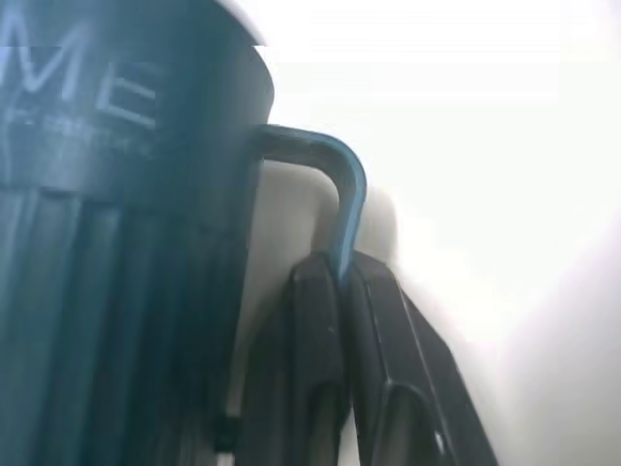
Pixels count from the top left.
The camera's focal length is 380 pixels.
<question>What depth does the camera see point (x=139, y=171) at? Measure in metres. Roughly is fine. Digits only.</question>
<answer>0.06</answer>
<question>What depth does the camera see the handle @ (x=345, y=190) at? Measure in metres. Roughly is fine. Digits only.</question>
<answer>0.09</answer>
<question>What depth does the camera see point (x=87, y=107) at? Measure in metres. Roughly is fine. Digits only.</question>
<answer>0.06</answer>
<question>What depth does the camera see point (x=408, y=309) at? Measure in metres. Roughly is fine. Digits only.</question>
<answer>0.07</answer>
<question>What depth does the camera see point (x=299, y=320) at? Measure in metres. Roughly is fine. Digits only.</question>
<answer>0.07</answer>
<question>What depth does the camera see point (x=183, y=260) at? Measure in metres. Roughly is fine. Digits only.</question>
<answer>0.07</answer>
